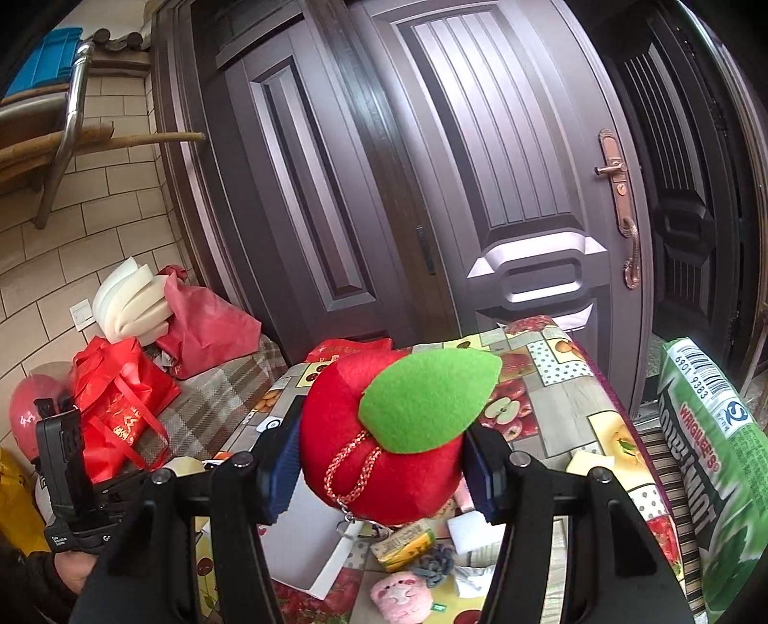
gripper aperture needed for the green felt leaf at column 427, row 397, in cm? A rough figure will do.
3 centimetres
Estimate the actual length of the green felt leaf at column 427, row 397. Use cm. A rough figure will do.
4 centimetres
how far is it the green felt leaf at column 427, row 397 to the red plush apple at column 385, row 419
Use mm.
13 millimetres
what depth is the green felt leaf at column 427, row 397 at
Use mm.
78 millimetres
